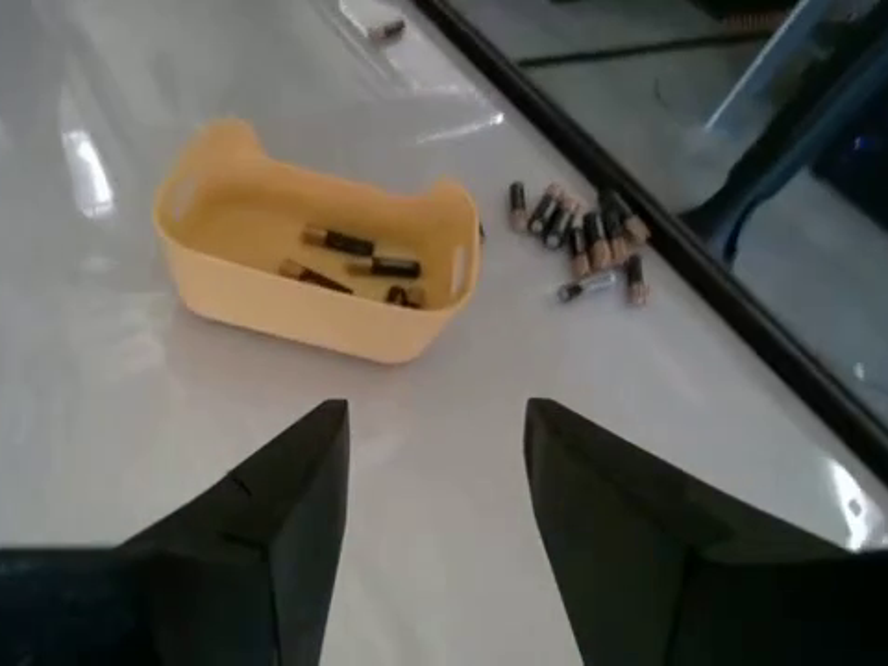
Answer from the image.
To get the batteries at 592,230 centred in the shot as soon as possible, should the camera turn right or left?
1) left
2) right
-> 2
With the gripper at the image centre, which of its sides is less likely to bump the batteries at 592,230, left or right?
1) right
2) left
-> 2
